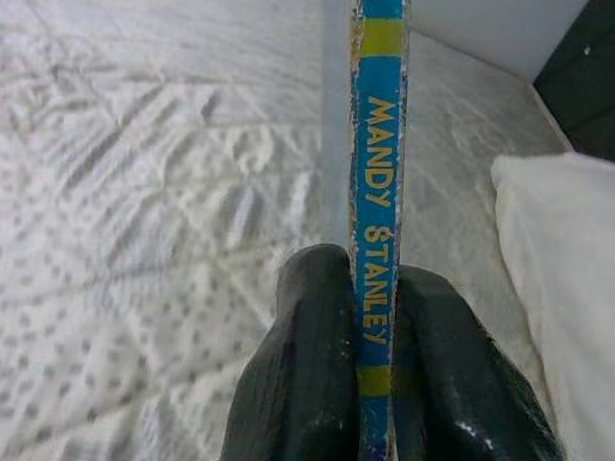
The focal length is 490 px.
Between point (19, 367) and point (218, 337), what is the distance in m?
0.13

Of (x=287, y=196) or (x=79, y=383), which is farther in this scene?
(x=287, y=196)

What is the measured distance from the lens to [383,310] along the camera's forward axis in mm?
80

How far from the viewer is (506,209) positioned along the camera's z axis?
658 mm

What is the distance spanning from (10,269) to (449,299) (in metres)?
0.37

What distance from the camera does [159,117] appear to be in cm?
57.6

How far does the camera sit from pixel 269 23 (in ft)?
3.03

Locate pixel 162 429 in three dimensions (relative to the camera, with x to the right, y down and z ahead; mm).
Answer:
(-93, 128, 316)

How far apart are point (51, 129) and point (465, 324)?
1.683 ft

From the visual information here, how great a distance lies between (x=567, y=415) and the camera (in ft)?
1.38

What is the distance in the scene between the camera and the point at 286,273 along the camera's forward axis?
89mm

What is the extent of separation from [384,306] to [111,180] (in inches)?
17.27

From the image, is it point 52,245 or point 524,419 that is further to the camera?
point 52,245

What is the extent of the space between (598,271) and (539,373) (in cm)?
12.2

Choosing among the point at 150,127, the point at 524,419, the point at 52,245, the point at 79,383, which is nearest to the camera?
the point at 524,419

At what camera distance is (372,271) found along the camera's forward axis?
0.08 m

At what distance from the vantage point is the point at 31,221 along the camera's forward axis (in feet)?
1.32

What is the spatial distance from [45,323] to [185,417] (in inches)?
4.58

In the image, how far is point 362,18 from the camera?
0.236ft

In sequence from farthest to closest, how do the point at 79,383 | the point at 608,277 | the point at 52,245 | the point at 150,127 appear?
1. the point at 150,127
2. the point at 608,277
3. the point at 52,245
4. the point at 79,383

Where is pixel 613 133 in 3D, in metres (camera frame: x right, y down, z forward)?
(0.618, -0.196, 0.956)

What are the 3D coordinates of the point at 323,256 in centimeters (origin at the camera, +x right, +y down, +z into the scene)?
(0.3, 0.5, 8.8)
